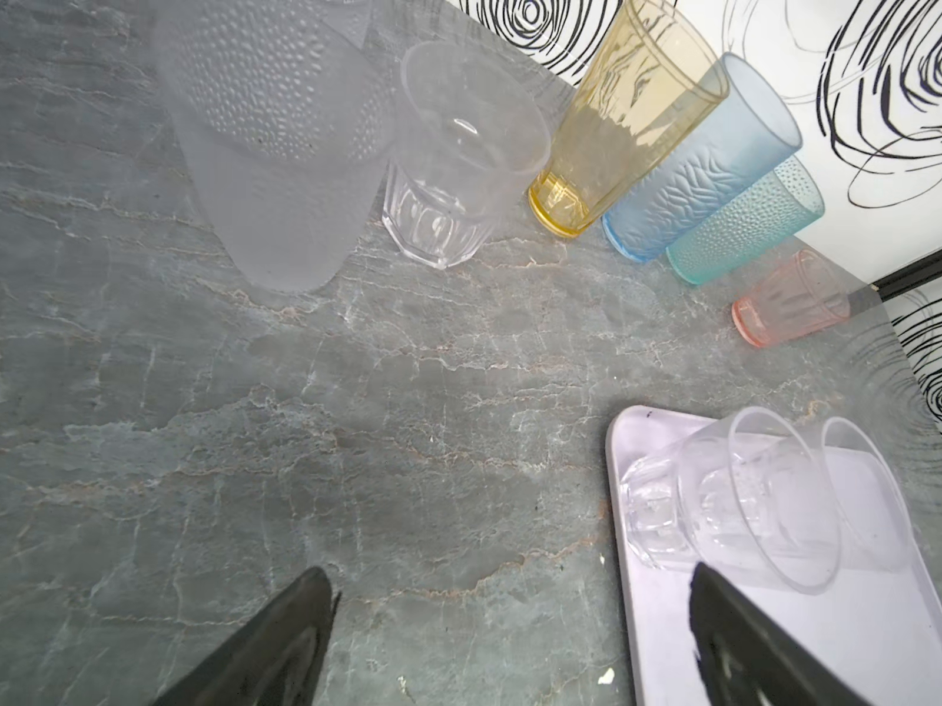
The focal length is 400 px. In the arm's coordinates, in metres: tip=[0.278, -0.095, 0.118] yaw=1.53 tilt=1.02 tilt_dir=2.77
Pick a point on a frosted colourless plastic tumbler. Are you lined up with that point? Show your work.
Frosted colourless plastic tumbler: at (274, 157)
Spot straight below the gripper: (391, 582)
Error right in the picture ≈ -0.076 m
Error up in the picture ≈ 0.118 m
Picture right, in the arm's axes = (cos(yaw), sin(yaw)) = (cos(1.53), sin(1.53)) = (0.041, 0.999)
Picture up, in the arm's axes = (-sin(yaw), cos(yaw)) = (-0.999, 0.041)
Move = error right · picture right + error up · picture up = -0.076 · (0.041, 0.999) + 0.118 · (-0.999, 0.041) = (-0.121, -0.071) m
New position = tip + move = (0.278, -0.095) + (-0.121, -0.071) = (0.157, -0.166) m
Distance to move = √((-0.121)² + (-0.071)²) = 0.140 m
Lined up (within 0.02 m)? 0.140 ≥ 0.02, so no
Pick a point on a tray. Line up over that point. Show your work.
Tray: at (875, 628)
Spot straight below the gripper: (391, 582)
Error right in the picture ≈ 0.408 m
Error up in the picture ≈ -0.039 m
Picture right, in the arm's axes = (cos(yaw), sin(yaw)) = (cos(1.53), sin(1.53)) = (0.041, 0.999)
Picture up, in the arm's axes = (-sin(yaw), cos(yaw)) = (-0.999, 0.041)
Move = error right · picture right + error up · picture up = 0.408 · (0.041, 0.999) + (-0.039) · (-0.999, 0.041) = (0.056, 0.406) m
New position = tip + move = (0.278, -0.095) + (0.056, 0.406) = (0.334, 0.311) m
Distance to move = √(0.056² + 0.406²) = 0.410 m
Lined up before the move (within 0.02 m)? 0.410 ≥ 0.02, so no
